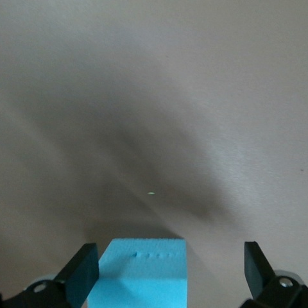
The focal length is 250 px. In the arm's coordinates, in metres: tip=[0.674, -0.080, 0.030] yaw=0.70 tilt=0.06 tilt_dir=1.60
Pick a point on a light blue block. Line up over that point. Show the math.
Light blue block: at (139, 273)
Where the gripper would land: (172, 227)
Offset right in the image ≈ -0.020 m
Offset up in the image ≈ -0.009 m
Image right, in the arm's axes = (cos(yaw), sin(yaw)) = (cos(0.70), sin(0.70)) = (0.765, 0.644)
Image up, in the arm's axes = (-sin(yaw), cos(yaw)) = (-0.644, 0.765)
Move = offset right * image right + offset up * image up = -0.020 * (0.765, 0.644) + (-0.009) * (-0.644, 0.765) = (-0.010, -0.020) m
Goal = tip + move = (0.674, -0.080) + (-0.010, -0.020) = (0.664, -0.100) m
Distance to move = sqrt((-0.010)^2 + (-0.020)^2) = 0.022 m
Lined up to begin with (within 0.02 m)? 0.022 >= 0.02, so no
